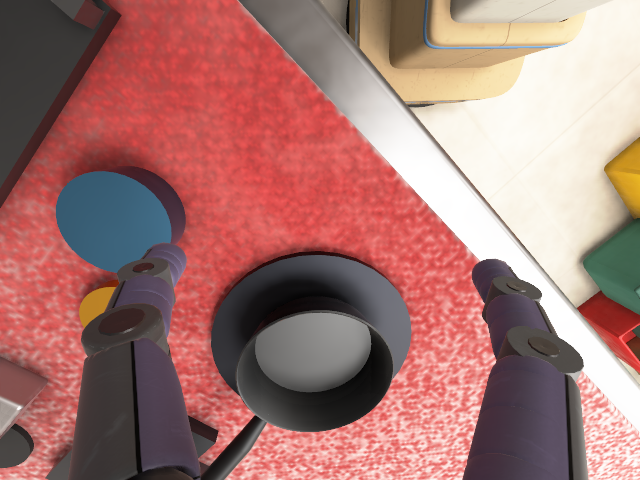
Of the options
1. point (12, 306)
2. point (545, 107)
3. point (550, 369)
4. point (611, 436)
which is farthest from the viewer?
point (545, 107)

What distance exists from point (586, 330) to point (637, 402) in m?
0.200

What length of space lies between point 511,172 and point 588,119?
1.108 feet

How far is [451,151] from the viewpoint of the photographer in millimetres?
1158

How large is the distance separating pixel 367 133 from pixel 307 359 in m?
0.254

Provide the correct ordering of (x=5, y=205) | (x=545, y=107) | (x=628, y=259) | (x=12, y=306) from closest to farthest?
(x=5, y=205) → (x=12, y=306) → (x=545, y=107) → (x=628, y=259)

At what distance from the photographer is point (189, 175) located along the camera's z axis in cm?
26.8

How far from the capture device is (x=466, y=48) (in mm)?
629

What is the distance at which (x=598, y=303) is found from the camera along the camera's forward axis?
143.4 cm

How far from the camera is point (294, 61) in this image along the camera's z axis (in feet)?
0.812

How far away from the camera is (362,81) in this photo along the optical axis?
0.862ft

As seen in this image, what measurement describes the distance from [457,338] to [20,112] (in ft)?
1.578

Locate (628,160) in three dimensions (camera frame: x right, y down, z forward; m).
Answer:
(1.227, -0.316, 1.161)

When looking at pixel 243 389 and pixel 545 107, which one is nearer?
pixel 243 389

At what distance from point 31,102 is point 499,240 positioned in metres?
0.453

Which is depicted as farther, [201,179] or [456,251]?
[456,251]

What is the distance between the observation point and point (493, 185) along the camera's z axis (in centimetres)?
122.3

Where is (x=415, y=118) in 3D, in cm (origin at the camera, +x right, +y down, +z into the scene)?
(9.2, -11.7, 28.0)

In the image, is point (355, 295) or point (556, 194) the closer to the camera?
point (355, 295)

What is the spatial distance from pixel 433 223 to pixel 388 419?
287 millimetres

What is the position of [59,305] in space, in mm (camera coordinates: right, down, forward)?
(-273, 69, 305)

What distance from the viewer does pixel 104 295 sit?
0.289 m

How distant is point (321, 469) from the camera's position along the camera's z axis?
435 mm
